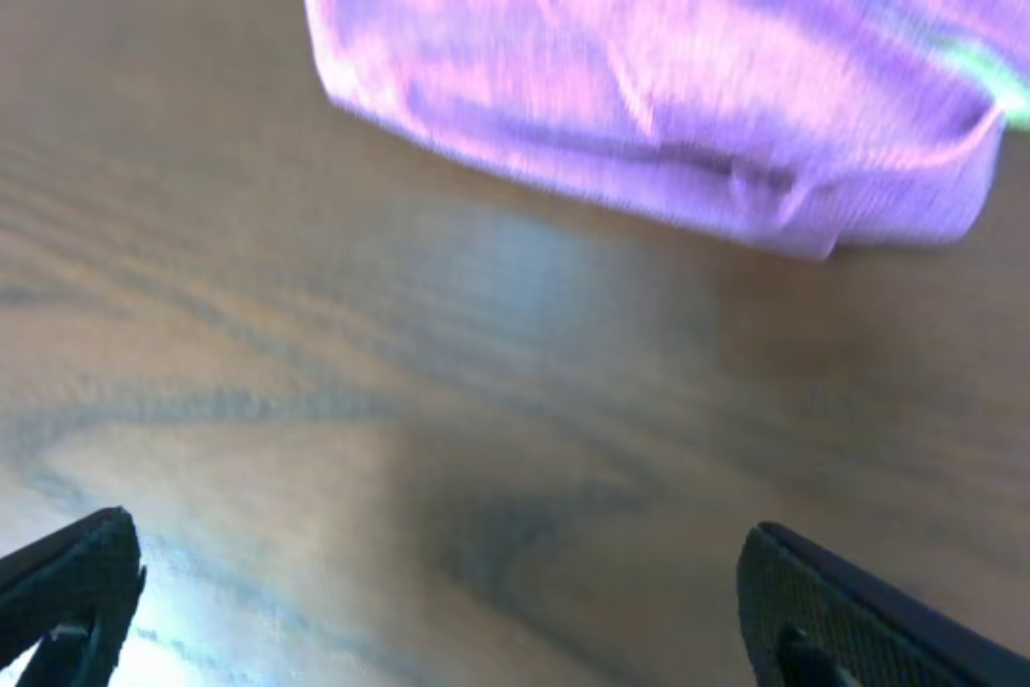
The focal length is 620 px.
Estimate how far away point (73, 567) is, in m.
0.08
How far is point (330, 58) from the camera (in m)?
0.22
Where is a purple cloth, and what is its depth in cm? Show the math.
Pixel: (752, 121)
Edge pixels: (390, 128), (1002, 128)
Size in the image = 1002 − 390 = 612 px
Physical size ≈ 17.5 cm
Depth = focal length × physical size ÷ size in the image = 620 × 17.5 ÷ 612 = 17.7 cm
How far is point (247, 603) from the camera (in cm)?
16.8
